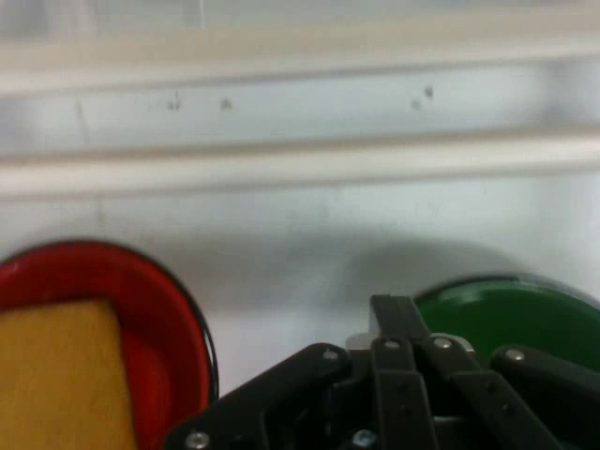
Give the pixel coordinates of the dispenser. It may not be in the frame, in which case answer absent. absent
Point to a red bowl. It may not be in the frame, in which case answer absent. (164,318)
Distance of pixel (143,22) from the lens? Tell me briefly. Estimated at 0.379 meters.
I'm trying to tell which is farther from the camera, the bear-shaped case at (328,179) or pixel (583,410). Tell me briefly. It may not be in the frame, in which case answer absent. absent
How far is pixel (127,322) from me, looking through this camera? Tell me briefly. It's about 0.322 meters away.
